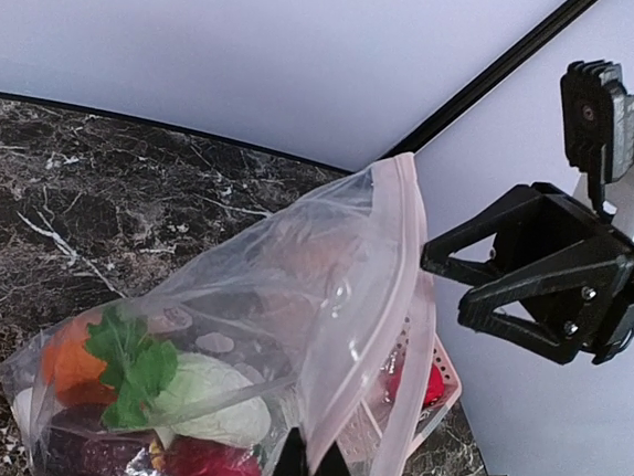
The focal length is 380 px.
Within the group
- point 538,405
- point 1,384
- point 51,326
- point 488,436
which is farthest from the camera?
point 488,436

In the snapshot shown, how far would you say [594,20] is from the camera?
20.79 inches

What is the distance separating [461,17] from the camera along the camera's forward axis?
0.537m

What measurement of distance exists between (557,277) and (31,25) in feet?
1.739

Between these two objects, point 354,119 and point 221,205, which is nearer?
point 221,205

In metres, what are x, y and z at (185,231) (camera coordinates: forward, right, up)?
(0.431, -0.156, 0.008)

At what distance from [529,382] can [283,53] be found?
0.708m

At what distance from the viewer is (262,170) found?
599mm

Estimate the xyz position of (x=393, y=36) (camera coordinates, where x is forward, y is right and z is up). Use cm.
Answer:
(54.0, 12.5, 32.0)

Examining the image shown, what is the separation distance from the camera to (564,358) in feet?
0.506

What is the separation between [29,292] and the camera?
0.268 meters

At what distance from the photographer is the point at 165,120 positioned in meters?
0.525

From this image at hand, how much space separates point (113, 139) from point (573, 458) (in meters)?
0.924

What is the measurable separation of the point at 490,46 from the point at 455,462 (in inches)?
29.64

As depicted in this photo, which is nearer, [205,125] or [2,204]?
[2,204]

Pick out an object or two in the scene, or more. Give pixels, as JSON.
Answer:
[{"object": "pink zipper", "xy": [402, 260]}]

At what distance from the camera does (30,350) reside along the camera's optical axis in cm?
23.9

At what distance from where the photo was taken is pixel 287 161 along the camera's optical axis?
0.663 meters
